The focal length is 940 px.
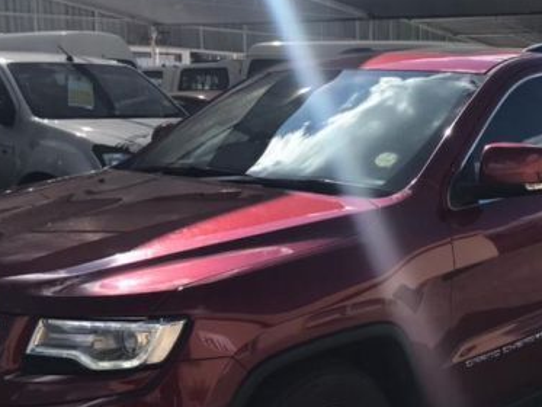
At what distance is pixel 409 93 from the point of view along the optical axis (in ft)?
12.0

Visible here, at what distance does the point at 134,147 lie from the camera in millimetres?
7241

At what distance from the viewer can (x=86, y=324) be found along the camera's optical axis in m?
2.49

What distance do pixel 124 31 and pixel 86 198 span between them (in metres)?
29.7

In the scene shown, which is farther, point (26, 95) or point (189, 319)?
point (26, 95)

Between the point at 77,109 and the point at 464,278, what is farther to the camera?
the point at 77,109

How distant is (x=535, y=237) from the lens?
3526 millimetres

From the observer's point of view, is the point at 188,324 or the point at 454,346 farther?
the point at 454,346

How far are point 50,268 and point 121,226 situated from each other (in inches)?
15.5

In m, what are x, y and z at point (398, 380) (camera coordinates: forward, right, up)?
(3.04, 0.42, -0.58)

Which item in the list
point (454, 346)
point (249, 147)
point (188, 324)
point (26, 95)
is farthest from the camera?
point (26, 95)

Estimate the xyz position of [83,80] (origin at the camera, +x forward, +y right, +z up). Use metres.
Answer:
(8.35, -1.62, 1.06)

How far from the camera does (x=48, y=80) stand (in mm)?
8154

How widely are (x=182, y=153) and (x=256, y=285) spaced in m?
1.52

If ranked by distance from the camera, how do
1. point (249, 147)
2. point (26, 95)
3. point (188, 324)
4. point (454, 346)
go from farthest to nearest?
1. point (26, 95)
2. point (249, 147)
3. point (454, 346)
4. point (188, 324)

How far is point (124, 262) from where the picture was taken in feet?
8.69

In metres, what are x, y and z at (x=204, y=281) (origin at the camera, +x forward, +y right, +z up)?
(2.56, -0.18, -0.21)

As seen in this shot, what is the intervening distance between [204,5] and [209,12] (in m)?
0.91

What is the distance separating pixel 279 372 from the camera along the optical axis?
2707 millimetres

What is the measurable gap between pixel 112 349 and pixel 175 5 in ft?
61.8

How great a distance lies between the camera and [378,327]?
288cm

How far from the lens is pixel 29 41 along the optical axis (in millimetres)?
11877

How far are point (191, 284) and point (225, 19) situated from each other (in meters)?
20.2
